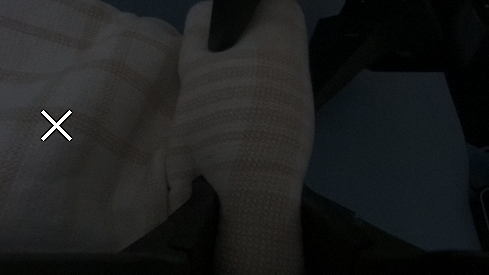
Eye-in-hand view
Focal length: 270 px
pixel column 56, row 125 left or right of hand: left
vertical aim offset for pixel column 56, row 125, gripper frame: up: 3 cm
